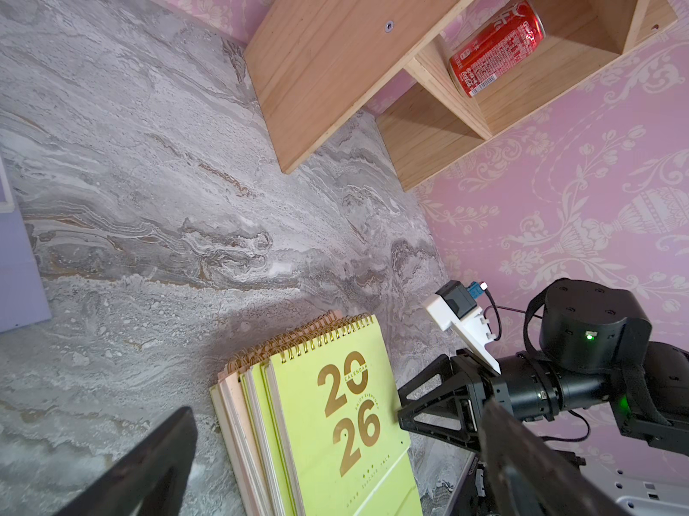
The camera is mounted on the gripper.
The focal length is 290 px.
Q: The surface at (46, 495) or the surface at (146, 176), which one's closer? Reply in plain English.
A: The surface at (46, 495) is the nearer one.
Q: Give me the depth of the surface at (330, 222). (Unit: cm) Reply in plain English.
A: Around 45.6 cm.
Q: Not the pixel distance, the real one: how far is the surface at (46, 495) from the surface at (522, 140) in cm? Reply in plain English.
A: That's roughly 87.0 cm.
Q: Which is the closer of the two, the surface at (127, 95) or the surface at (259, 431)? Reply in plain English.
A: It's the surface at (259, 431).
